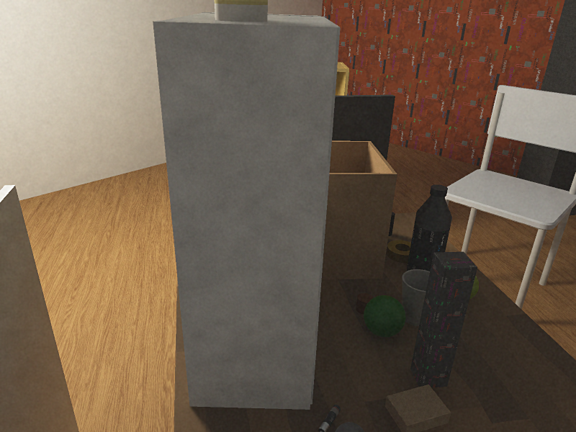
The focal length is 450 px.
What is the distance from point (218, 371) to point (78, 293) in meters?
1.58

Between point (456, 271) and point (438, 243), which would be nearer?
point (456, 271)

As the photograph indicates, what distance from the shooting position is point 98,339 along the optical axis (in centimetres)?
167.3

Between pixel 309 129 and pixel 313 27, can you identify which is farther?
pixel 309 129

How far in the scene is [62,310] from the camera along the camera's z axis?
1817 mm

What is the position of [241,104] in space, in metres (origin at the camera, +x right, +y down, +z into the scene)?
(-0.044, -0.105, 0.420)

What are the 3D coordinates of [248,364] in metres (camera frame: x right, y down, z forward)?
(-0.050, 0.188, 0.564)

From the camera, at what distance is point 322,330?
29.17 inches

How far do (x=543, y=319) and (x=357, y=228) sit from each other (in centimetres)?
144.4

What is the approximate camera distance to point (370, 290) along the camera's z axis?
0.85m

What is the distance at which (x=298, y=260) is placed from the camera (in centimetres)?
49.6

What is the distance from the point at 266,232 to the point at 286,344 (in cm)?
15.7

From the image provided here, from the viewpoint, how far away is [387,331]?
0.70 metres

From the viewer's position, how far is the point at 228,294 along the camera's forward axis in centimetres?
51.6

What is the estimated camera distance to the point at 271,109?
422 millimetres

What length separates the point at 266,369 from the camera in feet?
1.86

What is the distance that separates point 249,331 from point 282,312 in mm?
49

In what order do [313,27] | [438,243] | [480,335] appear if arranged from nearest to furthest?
1. [313,27]
2. [480,335]
3. [438,243]

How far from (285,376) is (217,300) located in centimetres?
14.4

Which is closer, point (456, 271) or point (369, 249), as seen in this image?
point (456, 271)

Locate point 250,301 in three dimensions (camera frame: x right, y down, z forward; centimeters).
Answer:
(-4.4, 9.9, 52.1)

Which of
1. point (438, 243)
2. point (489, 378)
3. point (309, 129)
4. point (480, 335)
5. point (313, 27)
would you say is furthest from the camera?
point (438, 243)

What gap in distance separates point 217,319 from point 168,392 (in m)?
1.08
